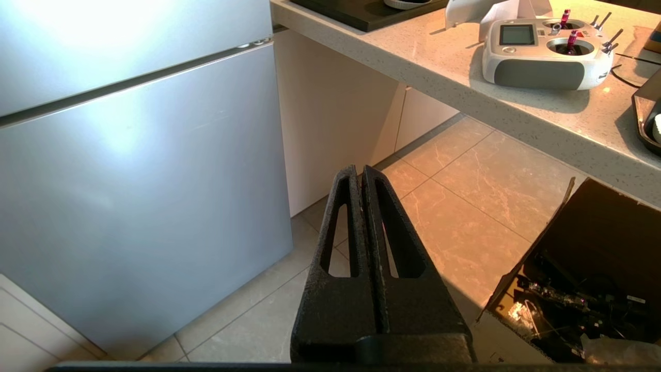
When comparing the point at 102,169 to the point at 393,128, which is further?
the point at 393,128

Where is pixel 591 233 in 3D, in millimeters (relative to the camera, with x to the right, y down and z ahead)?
(744, 132, 938)

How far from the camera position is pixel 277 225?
1037 millimetres

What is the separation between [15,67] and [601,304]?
4.742ft

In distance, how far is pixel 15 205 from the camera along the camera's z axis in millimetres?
525

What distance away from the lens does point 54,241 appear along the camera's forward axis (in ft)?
1.960

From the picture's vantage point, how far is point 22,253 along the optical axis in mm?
570

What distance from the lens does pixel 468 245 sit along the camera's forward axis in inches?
48.09

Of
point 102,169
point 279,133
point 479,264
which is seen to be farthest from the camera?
point 479,264

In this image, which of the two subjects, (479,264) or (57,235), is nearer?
(57,235)

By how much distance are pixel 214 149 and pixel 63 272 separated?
0.373m

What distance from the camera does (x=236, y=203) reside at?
862 millimetres

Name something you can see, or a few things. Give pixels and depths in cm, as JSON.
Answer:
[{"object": "floor tiles", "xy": [465, 206], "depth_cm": 135.1}, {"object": "cardboard box", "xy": [584, 268], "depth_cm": 101.9}]

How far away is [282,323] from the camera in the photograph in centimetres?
102.4

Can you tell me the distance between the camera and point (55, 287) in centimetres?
64.6

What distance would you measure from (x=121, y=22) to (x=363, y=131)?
2.731 ft

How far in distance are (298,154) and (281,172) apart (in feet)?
0.431

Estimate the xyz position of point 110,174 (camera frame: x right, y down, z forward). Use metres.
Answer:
(-0.402, -0.022, 0.599)
